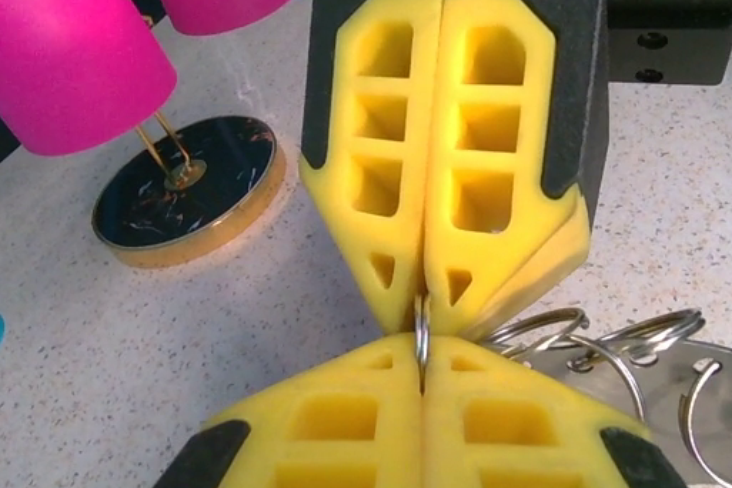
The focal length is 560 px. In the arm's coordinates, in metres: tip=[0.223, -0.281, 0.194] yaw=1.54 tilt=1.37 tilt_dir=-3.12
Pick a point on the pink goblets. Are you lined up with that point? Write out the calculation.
Pink goblets: at (46, 36)
Going straight down, the gripper lands: below the image
Offset right in the image ~ -0.163 m
Offset up in the image ~ 0.165 m
Image right, in the arm's axes = (cos(yaw), sin(yaw)) = (cos(1.54), sin(1.54)) = (0.031, 1.000)
Image up, in the arm's axes = (-sin(yaw), cos(yaw)) = (-1.000, 0.031)
Move = offset right * image right + offset up * image up = -0.163 * (0.031, 1.000) + 0.165 * (-1.000, 0.031) = (-0.170, -0.158) m
New position = tip + move = (0.223, -0.281) + (-0.170, -0.158) = (0.053, -0.439) m
Length of the move = sqrt((-0.170)**2 + (-0.158)**2) = 0.232 m
Lined up (within 0.02 m)? 0.232 >= 0.02, so no
